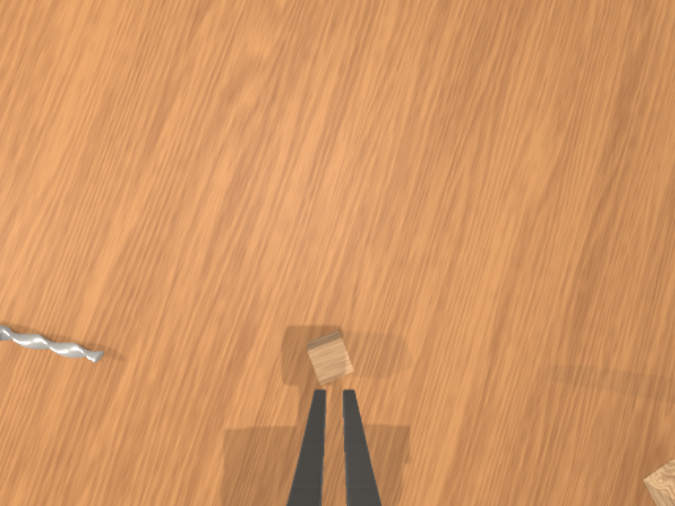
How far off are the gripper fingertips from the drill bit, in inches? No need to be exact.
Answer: 8 inches
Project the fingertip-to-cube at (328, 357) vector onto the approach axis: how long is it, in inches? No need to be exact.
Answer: 2 inches
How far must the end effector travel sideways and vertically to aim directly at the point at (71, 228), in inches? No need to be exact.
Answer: 7 inches left, 3 inches up
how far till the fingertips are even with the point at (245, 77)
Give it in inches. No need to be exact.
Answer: 4 inches
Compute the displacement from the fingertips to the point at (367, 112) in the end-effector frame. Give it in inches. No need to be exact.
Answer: 1 inch right, 6 inches up, 4 inches forward
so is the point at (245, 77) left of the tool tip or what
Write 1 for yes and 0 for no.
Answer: 1
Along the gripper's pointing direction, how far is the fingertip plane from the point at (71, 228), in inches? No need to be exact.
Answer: 3 inches
